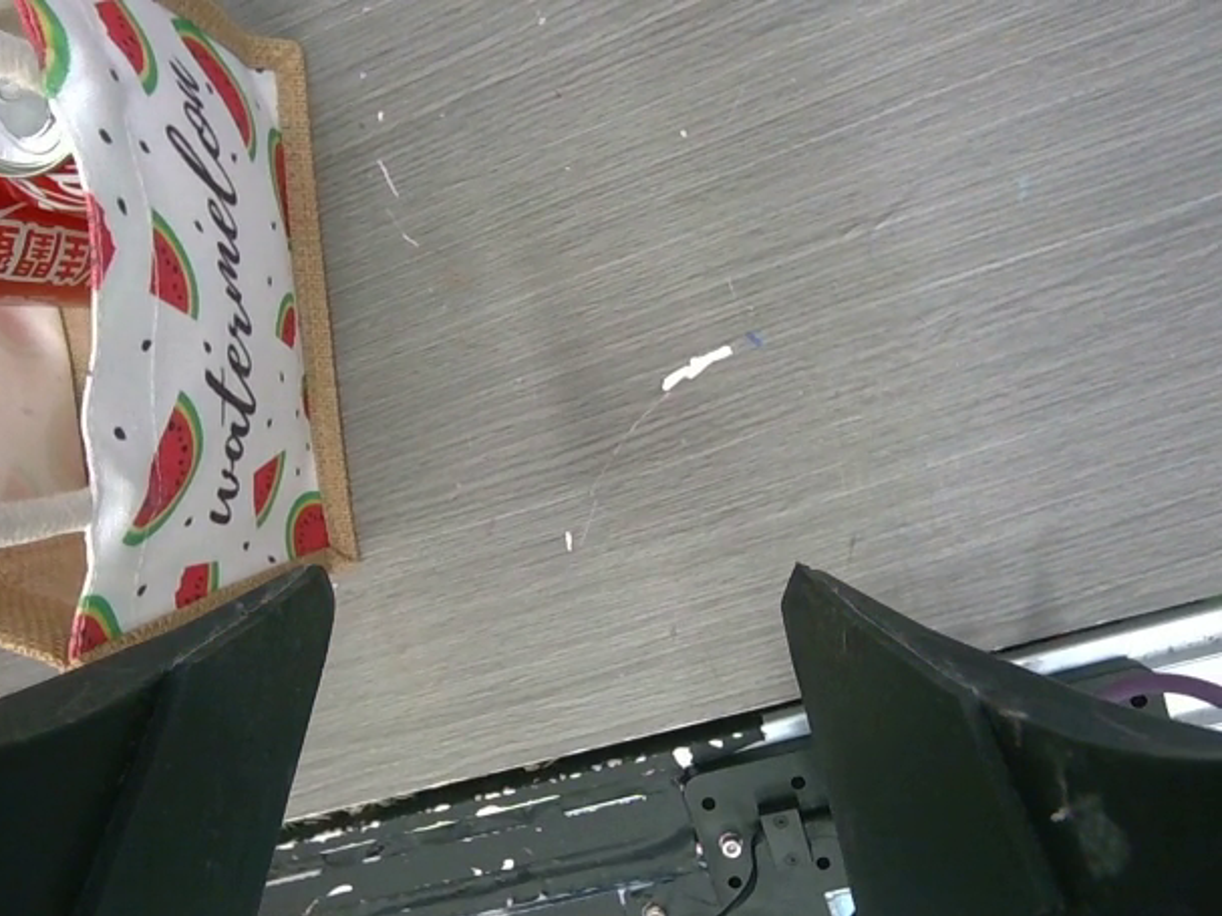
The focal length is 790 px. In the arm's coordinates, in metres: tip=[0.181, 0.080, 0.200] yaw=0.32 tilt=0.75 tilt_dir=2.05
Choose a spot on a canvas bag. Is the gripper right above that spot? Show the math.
Canvas bag: at (204, 373)
Spot straight below the gripper: (629, 472)
Gap right in the image ~ -0.124 m
Gap up in the image ~ 0.041 m
Image right, in the arm's axes = (cos(yaw), sin(yaw)) = (cos(0.32), sin(0.32)) = (0.949, 0.315)
Image up, in the arm's axes = (-sin(yaw), cos(yaw)) = (-0.315, 0.949)
Move = gap right * image right + gap up * image up = -0.124 * (0.949, 0.315) + 0.041 * (-0.315, 0.949) = (-0.131, 0.000) m
New position = tip + move = (0.181, 0.080) + (-0.131, 0.000) = (0.050, 0.080) m
Distance to move = sqrt((-0.131)**2 + 0.000**2) = 0.131 m
Lined up (within 0.02 m)? 0.131 >= 0.02, so no
